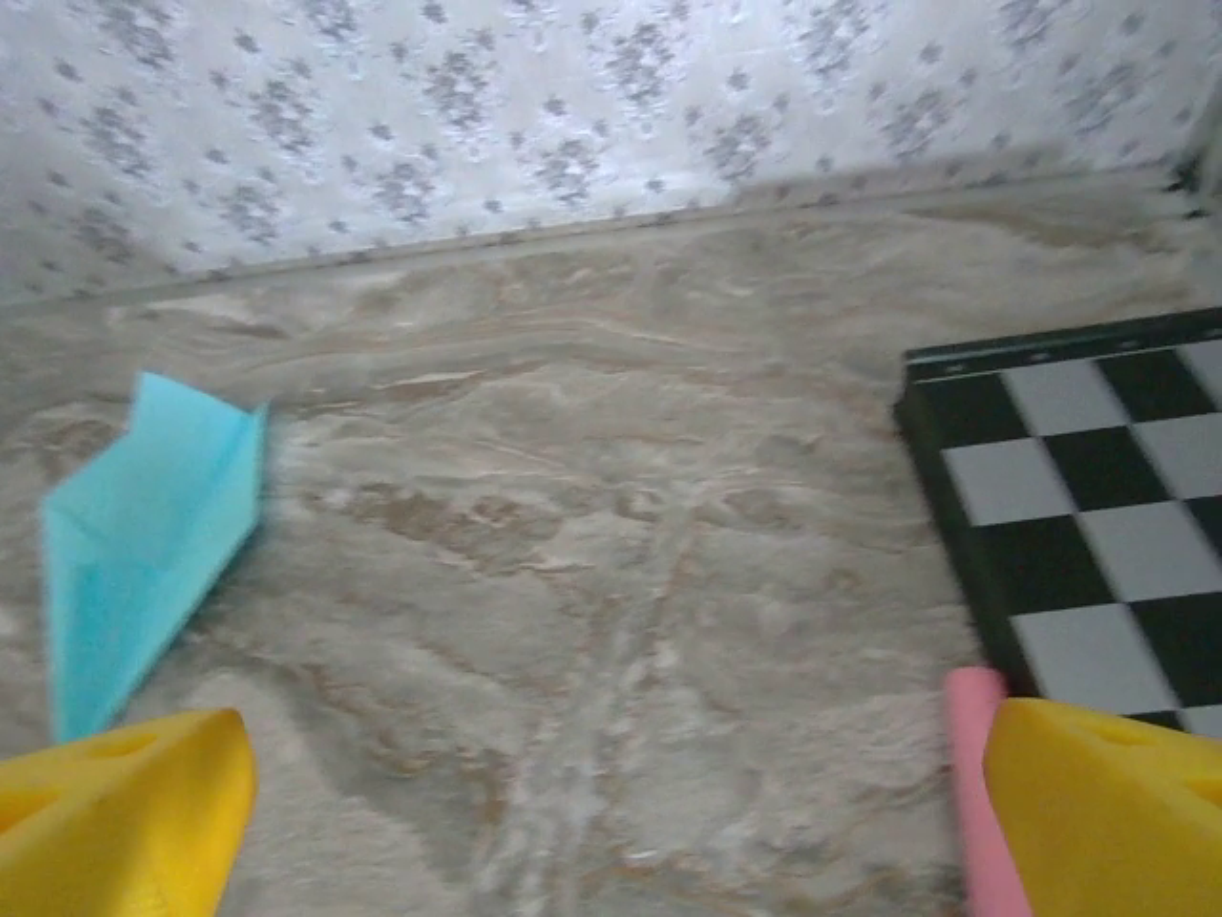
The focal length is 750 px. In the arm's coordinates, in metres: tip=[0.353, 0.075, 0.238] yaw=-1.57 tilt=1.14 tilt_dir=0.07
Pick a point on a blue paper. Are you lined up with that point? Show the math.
Blue paper: pixel (142, 530)
Going straight down, the gripper lands: below the image
Gap right in the image ≈ -0.281 m
Gap up in the image ≈ 0.190 m
Image right, in the arm's axes = (cos(yaw), sin(yaw)) = (cos(-1.57), sin(-1.57)) = (0.001, -1.000)
Image up, in the arm's axes = (-sin(yaw), cos(yaw)) = (1.000, 0.001)
Move = gap right × image right + gap up × image up = -0.281 × (0.001, -1.000) + 0.190 × (1.000, 0.001) = (0.190, 0.281) m
Goal = tip + move = (0.353, 0.075) + (0.190, 0.281) = (0.543, 0.356) m
Length of the move = √(0.190² + 0.281²) = 0.339 m
Lined up (within 0.02 m)? 0.339 ≥ 0.02, so no
